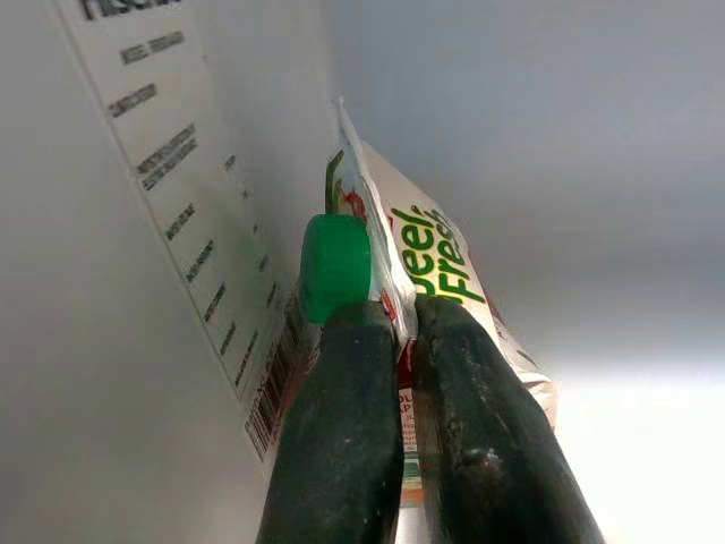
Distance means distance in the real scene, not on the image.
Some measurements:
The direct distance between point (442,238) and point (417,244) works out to 0.3 in.
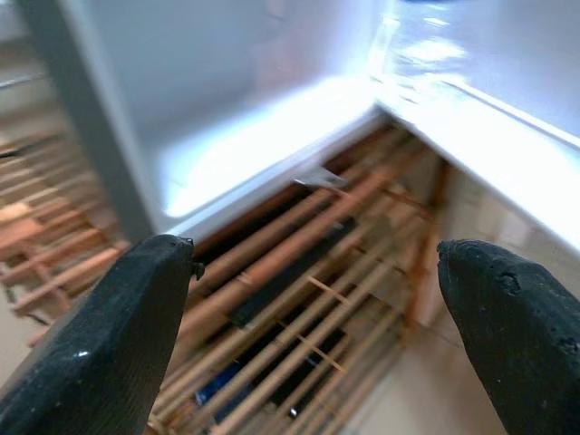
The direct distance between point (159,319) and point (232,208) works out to 10.4 in.
